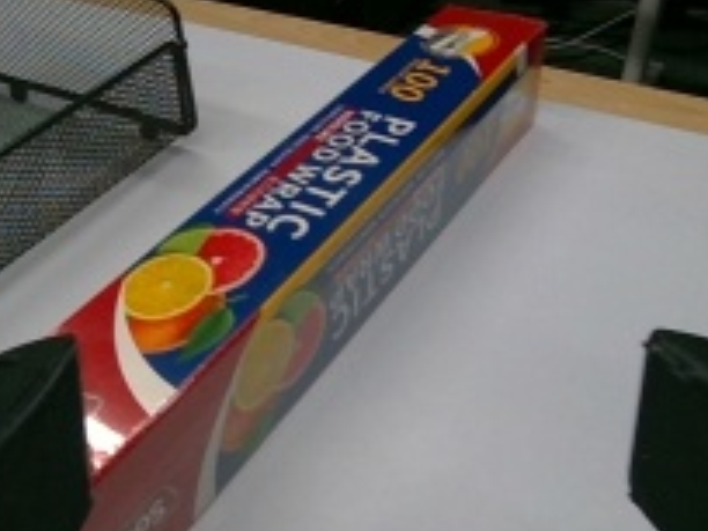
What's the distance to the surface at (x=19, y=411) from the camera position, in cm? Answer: 7.4 centimeters from the camera.
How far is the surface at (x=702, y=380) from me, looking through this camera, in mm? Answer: Roughly 86 millimeters.
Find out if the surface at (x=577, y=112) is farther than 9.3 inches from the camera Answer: yep
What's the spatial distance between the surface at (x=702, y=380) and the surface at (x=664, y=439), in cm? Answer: Just about 1.0 centimeters.
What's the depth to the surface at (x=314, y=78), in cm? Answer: The depth is 45.5 centimeters.
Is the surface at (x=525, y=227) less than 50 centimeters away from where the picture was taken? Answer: yep
